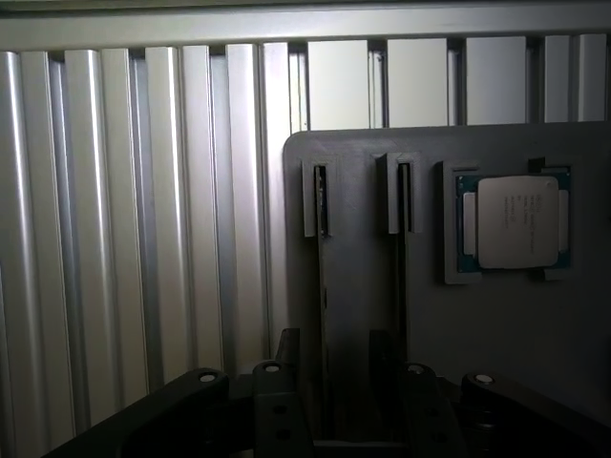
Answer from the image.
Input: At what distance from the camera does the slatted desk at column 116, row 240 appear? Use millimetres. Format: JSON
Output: {"estimate_mm": 193}
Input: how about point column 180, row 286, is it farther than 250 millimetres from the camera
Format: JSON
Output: {"estimate": false}
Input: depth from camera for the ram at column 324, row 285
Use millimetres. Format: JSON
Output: {"estimate_mm": 182}
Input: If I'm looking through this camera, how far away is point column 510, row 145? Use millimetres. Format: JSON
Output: {"estimate_mm": 181}
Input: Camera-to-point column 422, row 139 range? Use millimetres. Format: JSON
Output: {"estimate_mm": 181}
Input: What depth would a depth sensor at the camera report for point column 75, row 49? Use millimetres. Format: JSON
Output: {"estimate_mm": 188}
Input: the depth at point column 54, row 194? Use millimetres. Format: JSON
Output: {"estimate_mm": 192}
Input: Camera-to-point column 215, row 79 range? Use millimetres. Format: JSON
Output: {"estimate_mm": 192}
